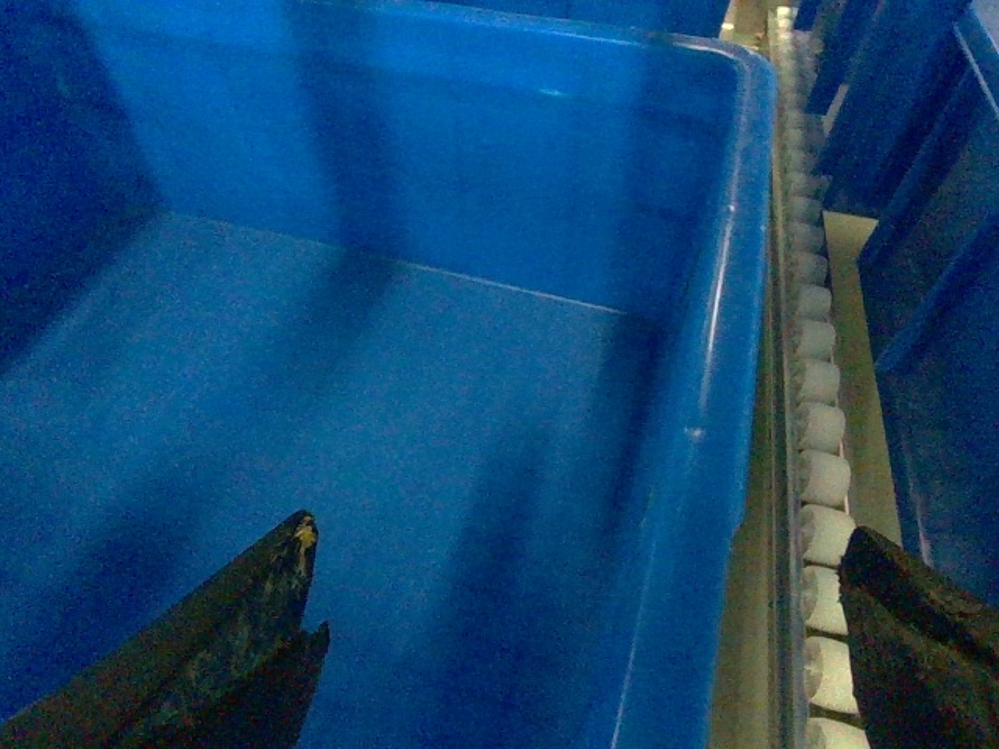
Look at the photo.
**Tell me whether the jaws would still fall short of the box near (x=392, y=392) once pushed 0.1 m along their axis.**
Yes

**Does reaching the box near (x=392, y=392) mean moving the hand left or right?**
It's left for the box near (x=392, y=392).

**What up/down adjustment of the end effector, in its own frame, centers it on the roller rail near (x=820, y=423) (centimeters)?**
You'd move 12.9 cm down.

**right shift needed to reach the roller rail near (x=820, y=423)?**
Yes

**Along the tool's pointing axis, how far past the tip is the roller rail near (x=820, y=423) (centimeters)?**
Roughly 22.7 cm ahead of the tips.

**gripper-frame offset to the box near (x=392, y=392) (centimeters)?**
Move 7.7 cm left, 10.4 cm down and 21.7 cm forward.

